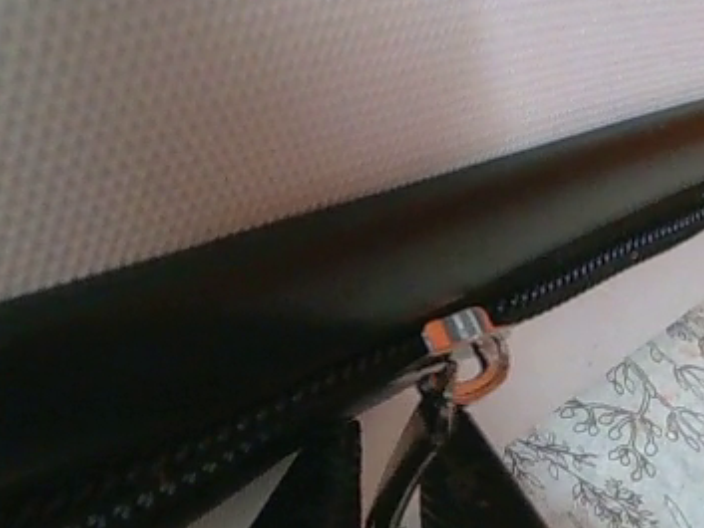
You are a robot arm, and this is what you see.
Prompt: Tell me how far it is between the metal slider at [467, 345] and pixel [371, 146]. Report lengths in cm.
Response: 3.1 cm

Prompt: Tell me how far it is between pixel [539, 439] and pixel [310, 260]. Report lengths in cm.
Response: 17.5 cm

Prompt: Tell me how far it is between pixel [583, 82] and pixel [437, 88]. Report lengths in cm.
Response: 2.4 cm

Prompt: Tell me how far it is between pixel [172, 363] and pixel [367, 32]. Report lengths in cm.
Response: 3.1 cm

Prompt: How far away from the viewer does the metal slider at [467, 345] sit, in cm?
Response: 9.0 cm

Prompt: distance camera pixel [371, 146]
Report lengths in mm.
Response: 70 mm

